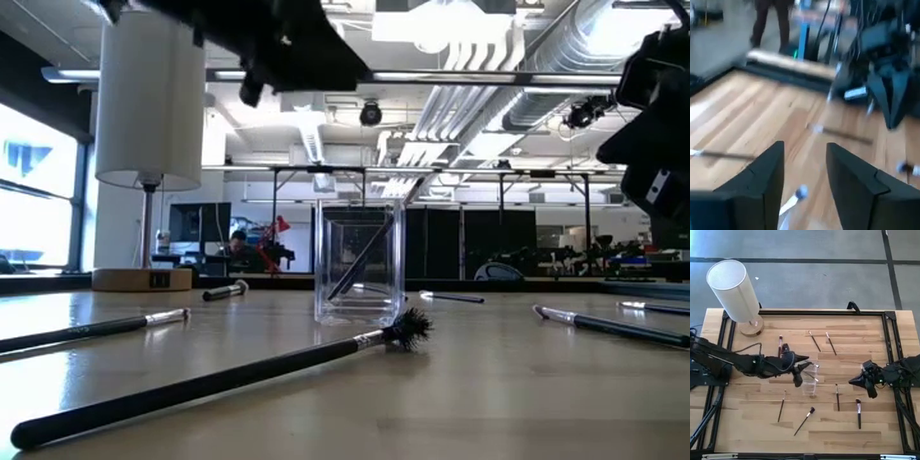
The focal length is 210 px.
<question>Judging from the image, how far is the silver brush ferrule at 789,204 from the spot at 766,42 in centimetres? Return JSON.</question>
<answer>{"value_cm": 312}</answer>
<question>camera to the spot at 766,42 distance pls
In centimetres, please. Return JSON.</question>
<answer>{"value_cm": 312}</answer>
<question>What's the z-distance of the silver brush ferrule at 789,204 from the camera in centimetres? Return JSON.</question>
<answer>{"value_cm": 30}</answer>
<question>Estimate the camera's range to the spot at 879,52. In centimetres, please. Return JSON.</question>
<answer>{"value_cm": 31}</answer>
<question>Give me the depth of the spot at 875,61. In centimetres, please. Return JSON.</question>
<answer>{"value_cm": 32}</answer>
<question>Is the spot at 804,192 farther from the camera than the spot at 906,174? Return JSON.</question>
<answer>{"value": false}</answer>
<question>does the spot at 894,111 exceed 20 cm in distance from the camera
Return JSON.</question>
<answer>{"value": true}</answer>
